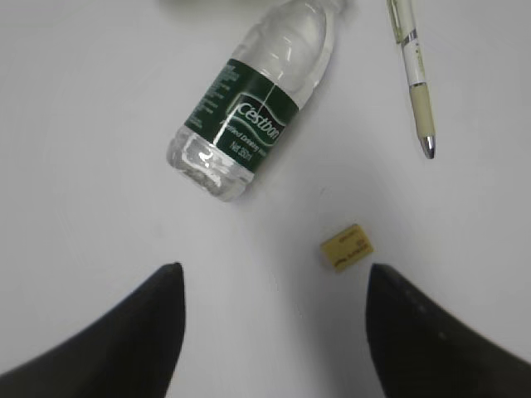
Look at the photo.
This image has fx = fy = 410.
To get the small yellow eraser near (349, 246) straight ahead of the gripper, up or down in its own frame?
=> down
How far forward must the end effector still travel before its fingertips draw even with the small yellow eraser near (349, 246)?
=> 157 millimeters
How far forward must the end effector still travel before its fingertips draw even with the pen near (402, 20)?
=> 226 millimeters
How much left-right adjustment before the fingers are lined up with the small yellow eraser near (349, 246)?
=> 56 millimeters to the right
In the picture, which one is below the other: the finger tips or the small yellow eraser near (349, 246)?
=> the finger tips
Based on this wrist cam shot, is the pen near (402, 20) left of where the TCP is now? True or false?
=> false
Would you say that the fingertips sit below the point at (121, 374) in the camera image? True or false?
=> false
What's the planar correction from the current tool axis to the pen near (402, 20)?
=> 96 millimeters to the right, 80 millimeters up
